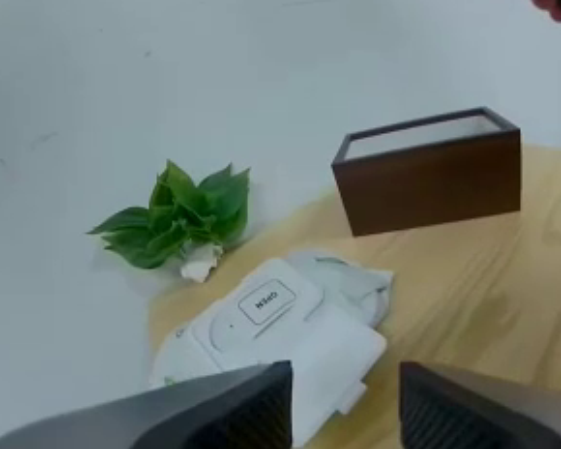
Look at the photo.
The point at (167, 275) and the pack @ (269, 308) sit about 266 mm from each other.
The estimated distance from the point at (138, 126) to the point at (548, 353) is 490 mm.
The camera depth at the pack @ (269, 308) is 219 mm.
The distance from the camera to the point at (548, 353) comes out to 136 mm.
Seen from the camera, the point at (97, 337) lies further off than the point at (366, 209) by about 88 mm.
